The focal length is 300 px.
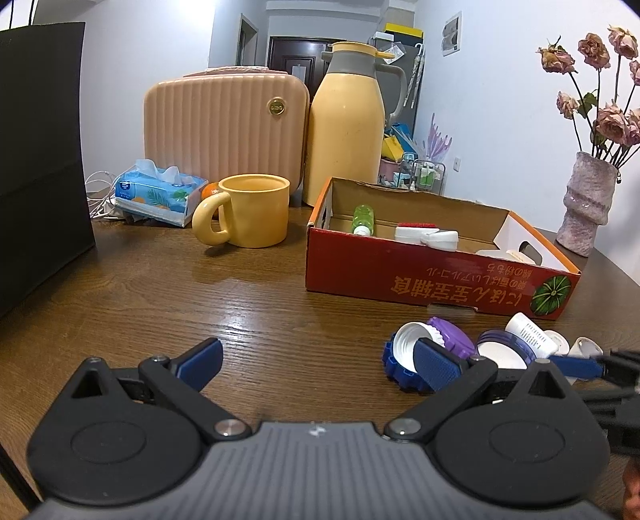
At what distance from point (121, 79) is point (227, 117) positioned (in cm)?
290.8

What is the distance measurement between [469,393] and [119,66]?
345.6 cm

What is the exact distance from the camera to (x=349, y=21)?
3374mm

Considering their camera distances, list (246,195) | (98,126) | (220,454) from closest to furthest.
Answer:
(220,454) → (246,195) → (98,126)

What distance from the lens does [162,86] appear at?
0.403m

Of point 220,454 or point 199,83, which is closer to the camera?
point 220,454

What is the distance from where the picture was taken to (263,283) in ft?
1.024

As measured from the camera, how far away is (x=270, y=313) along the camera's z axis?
0.888 feet

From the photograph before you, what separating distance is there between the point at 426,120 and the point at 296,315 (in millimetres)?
2682

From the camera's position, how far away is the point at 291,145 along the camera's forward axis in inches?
18.51

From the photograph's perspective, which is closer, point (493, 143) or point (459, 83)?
point (493, 143)

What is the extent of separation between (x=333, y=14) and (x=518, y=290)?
488.9 centimetres

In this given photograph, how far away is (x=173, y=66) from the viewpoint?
80.27 inches

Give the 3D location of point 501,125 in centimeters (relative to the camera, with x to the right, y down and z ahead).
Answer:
(92.5, -71.9, 118.6)

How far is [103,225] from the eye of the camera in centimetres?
40.9

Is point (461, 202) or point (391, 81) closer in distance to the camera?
point (461, 202)

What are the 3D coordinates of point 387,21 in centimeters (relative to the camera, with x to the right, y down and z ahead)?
(83.0, -300.2, 265.8)

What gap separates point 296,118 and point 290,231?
193 millimetres

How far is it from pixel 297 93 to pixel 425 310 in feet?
1.261

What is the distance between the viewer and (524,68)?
89.9 centimetres

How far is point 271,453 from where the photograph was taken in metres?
0.051

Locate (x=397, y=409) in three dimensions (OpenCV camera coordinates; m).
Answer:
(0.056, 0.100, 0.189)

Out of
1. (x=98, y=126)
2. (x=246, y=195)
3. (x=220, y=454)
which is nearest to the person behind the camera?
(x=220, y=454)
